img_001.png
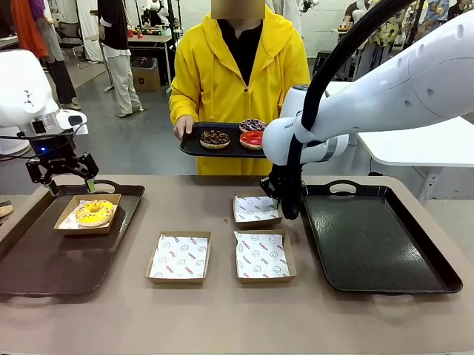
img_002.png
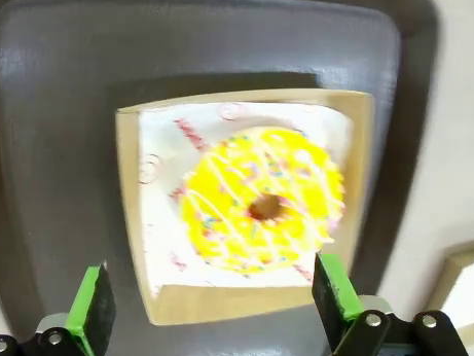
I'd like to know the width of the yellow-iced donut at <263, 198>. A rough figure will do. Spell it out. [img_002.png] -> ninety millimetres
